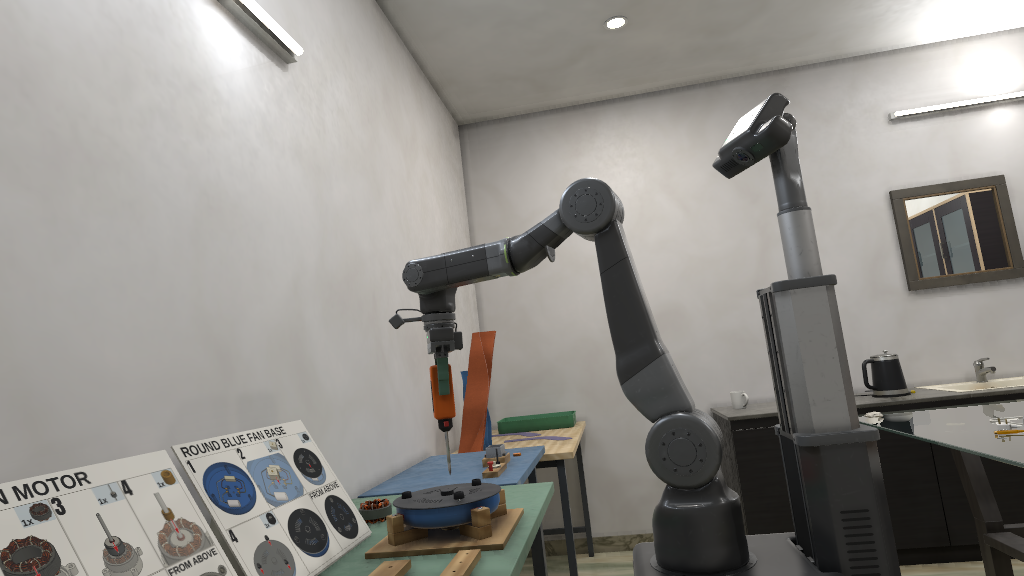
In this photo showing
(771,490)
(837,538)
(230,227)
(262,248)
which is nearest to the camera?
(837,538)

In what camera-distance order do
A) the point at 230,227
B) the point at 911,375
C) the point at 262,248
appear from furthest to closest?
1. the point at 911,375
2. the point at 262,248
3. the point at 230,227

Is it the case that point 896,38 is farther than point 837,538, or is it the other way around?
point 896,38

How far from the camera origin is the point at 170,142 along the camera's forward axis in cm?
121.5

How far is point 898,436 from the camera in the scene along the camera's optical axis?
2.97 meters

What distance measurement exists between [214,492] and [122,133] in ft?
2.15

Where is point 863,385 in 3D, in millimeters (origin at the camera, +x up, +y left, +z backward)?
(-565, -2035, -3523)

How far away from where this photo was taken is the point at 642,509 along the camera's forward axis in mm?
3640

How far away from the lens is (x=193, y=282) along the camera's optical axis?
1227 mm

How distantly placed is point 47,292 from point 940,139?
430.2cm

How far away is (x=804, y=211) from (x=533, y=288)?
115.23 inches

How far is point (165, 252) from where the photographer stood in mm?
1159

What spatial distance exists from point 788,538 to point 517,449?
59.86 inches

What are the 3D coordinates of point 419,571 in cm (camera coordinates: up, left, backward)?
(-48.9, 16.0, -104.9)

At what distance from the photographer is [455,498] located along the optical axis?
3.901ft

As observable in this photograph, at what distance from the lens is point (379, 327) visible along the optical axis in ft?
7.22

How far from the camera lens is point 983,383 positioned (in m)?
3.31

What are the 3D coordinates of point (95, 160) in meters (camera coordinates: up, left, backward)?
(0.214, 0.700, -1.022)

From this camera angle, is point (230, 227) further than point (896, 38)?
No

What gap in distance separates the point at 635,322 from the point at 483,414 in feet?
5.81

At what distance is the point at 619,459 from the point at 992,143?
9.410 ft

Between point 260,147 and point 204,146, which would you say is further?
point 260,147

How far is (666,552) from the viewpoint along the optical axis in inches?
37.28
